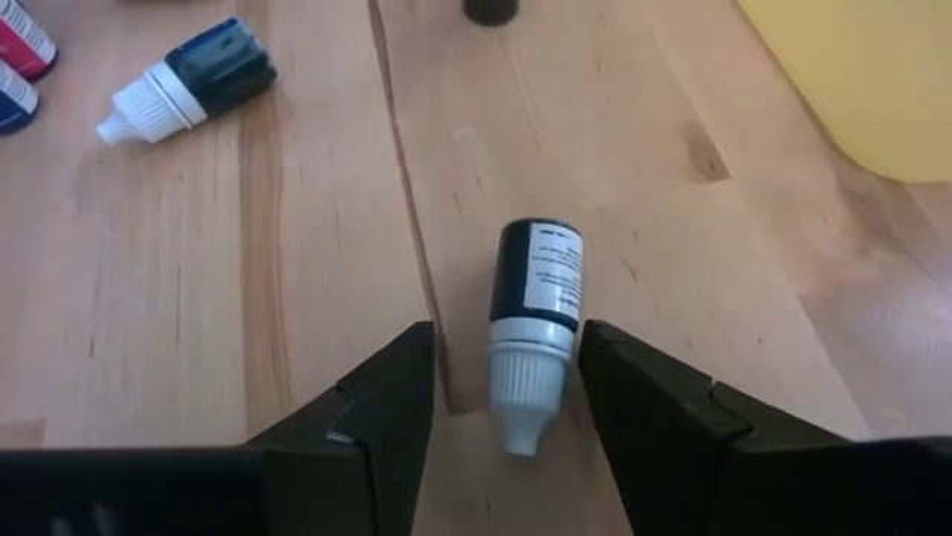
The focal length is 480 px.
How far vertically does the white cap located at (156, 109) sit from the gripper's forward line, in the gripper's own frame?
5.0 cm up
How far vertically does the small white-capped bottle located at (537, 288) sit from the gripper's forward line, in the gripper's own frame?
1.7 cm up
For alignment with the white cap located at (156, 109), would you move the gripper left or right?
left
